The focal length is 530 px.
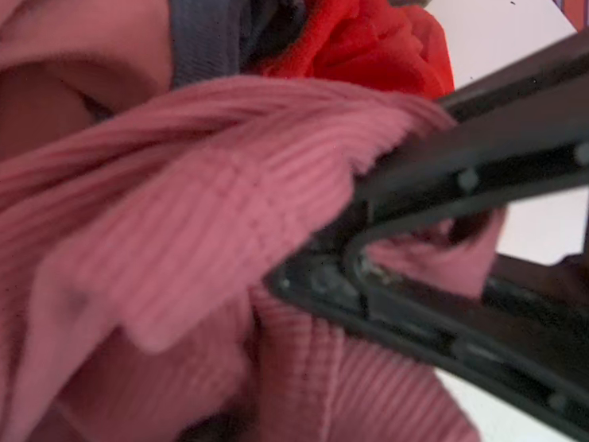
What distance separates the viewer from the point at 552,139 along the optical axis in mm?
67

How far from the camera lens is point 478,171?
0.075m

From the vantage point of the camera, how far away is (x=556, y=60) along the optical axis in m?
0.082

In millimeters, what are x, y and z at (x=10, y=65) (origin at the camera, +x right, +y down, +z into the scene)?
(-61, -32, 115)

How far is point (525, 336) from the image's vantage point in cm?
8.4

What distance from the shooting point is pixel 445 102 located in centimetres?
9.0

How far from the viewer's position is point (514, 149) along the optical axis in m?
0.069

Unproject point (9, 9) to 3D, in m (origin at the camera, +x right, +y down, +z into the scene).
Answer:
(-0.060, -0.043, 0.111)

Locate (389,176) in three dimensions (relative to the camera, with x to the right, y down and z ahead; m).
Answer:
(0.014, -0.006, 0.076)

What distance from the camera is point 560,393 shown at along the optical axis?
0.081 metres

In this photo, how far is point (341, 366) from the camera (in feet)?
0.286

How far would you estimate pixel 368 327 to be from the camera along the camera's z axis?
0.085 metres
